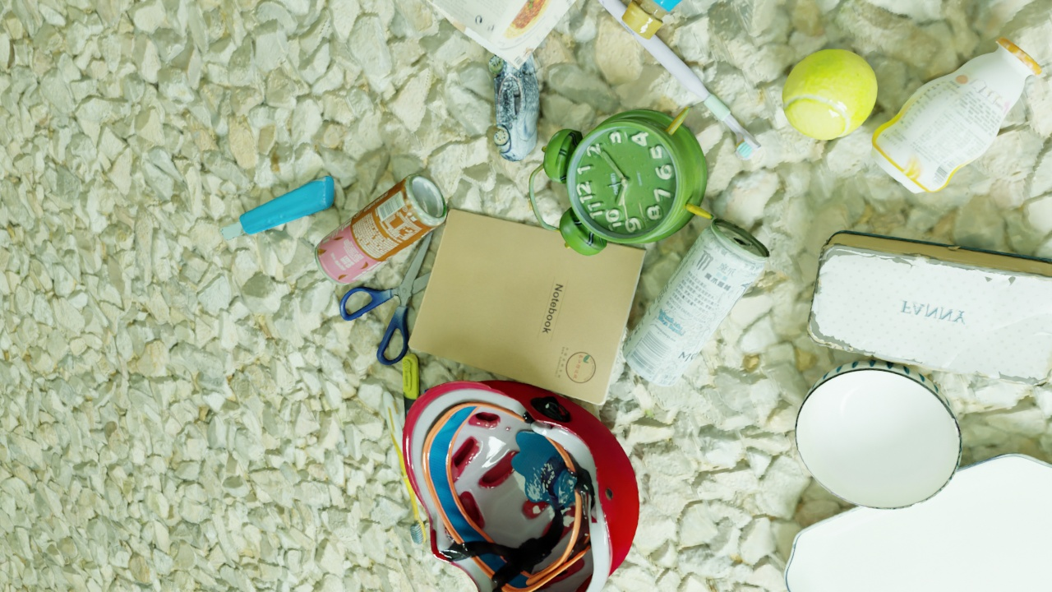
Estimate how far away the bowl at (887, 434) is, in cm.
60.2
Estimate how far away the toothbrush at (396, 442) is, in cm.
87.0
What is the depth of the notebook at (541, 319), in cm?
71.5
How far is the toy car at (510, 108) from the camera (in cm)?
67.6
